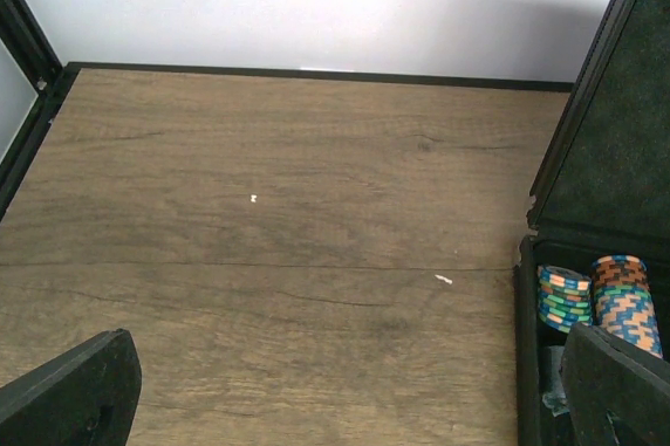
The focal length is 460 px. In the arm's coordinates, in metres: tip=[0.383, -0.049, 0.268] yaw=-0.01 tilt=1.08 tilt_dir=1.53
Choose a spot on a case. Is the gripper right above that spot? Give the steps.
Case: at (626, 184)
Spot straight below the gripper: below the image
Gap right in the image ≈ 0.218 m
Gap up in the image ≈ 0.179 m
Image right, in the arm's axes = (cos(yaw), sin(yaw)) = (cos(-0.01), sin(-0.01)) = (1.000, -0.010)
Image up, in the arm's axes = (-sin(yaw), cos(yaw)) = (0.010, 1.000)
Move = gap right · image right + gap up · image up = 0.218 · (1.000, -0.010) + 0.179 · (0.010, 1.000) = (0.220, 0.177) m
New position = tip + move = (0.383, -0.049) + (0.220, 0.177) = (0.603, 0.128) m
Distance to move = √(0.220² + 0.177²) = 0.282 m
Lined up (within 0.02 m)? 0.282 ≥ 0.02, so no
